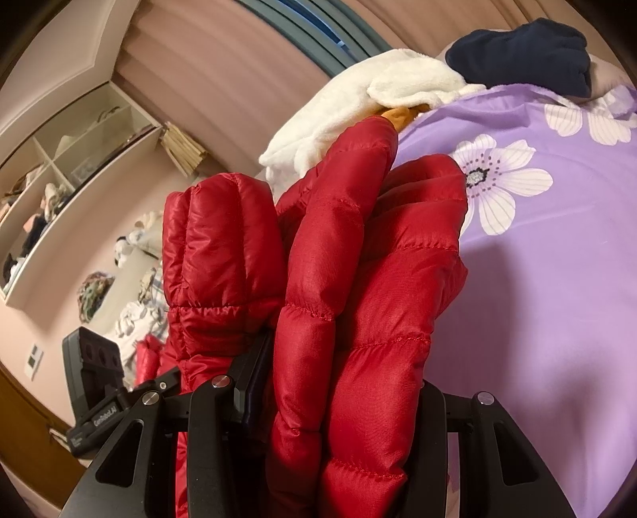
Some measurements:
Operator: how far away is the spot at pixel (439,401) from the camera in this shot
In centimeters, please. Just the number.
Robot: 6.9
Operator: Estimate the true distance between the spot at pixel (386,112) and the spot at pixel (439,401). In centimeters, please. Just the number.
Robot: 43.8
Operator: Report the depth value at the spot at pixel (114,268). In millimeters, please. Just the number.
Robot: 1161
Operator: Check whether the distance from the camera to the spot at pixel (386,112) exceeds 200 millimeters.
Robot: yes
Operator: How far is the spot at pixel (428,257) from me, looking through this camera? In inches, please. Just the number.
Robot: 2.8
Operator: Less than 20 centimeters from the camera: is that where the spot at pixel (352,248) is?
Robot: yes
